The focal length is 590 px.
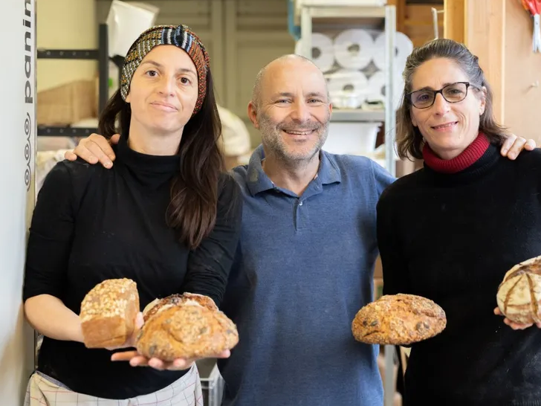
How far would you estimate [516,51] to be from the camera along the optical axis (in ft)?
8.52

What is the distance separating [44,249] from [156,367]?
417 millimetres

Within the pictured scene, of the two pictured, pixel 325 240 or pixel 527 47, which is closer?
pixel 325 240

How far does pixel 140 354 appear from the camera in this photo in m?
1.18

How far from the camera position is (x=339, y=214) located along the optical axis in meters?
1.71

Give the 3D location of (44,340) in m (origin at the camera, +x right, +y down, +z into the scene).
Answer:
(-0.53, 0.32, 1.40)

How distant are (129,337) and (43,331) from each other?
238 mm

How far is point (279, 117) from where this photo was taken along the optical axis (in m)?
1.71

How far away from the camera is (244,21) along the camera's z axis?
17.5 feet

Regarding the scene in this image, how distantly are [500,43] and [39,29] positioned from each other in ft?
11.4

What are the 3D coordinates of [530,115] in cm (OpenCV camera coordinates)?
(117, -39, 263)

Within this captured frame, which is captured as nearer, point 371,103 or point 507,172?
point 507,172

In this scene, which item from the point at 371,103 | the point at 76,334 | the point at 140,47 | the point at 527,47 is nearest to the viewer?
the point at 76,334

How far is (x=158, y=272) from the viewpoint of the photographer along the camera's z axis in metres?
1.39

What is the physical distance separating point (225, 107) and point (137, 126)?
156 inches

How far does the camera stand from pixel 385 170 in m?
1.91

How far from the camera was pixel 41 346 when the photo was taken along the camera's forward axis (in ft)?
4.61

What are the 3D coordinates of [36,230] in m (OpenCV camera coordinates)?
(-0.54, 0.06, 1.37)

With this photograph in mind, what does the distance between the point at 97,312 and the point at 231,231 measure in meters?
0.46

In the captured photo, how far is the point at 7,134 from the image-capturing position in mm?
1261

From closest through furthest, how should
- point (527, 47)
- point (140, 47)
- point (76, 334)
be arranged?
point (76, 334) → point (140, 47) → point (527, 47)

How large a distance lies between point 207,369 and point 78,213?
1.82 metres

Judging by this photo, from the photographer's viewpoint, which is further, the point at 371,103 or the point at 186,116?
the point at 371,103
